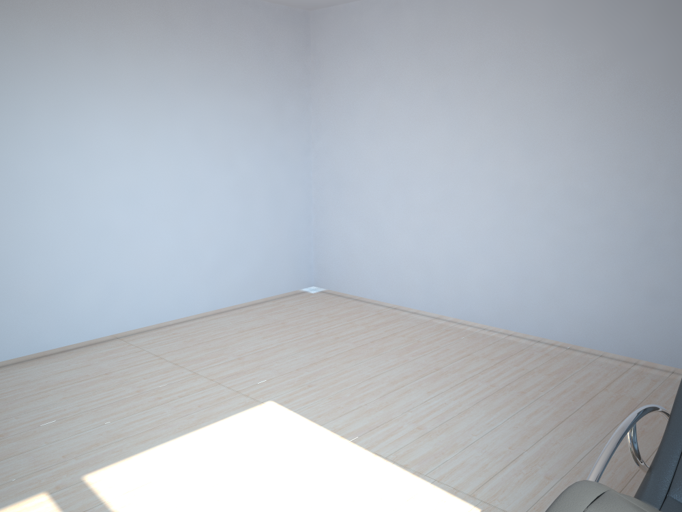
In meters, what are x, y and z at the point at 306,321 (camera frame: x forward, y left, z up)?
(5.53, 0.32, -0.60)

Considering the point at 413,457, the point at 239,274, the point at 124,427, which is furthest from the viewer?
the point at 239,274

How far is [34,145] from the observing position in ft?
14.5

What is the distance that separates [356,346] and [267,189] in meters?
2.04

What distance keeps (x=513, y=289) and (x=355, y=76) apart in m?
2.56

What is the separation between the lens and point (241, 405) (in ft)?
12.4

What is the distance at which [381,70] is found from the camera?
18.6 feet

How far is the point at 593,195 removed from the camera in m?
4.51

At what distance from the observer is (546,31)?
180 inches

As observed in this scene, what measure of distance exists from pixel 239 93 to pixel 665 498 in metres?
4.74

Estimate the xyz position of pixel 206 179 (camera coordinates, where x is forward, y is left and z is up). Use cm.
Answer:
(552, 123, 70)

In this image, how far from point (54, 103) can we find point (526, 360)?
158 inches

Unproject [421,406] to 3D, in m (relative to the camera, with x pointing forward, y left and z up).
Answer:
(3.76, -0.50, -0.93)

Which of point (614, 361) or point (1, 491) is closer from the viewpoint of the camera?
point (1, 491)

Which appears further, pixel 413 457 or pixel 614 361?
pixel 614 361

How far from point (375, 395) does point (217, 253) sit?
246cm

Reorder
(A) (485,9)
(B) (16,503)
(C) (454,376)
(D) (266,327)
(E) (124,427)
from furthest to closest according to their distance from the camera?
1. (D) (266,327)
2. (A) (485,9)
3. (C) (454,376)
4. (E) (124,427)
5. (B) (16,503)

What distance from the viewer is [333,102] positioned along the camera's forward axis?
6153mm

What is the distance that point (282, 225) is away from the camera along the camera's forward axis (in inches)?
247

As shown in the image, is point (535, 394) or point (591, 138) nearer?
point (535, 394)

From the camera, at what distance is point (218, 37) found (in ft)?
17.8

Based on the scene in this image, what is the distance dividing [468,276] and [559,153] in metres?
1.31

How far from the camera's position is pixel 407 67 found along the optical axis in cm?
548
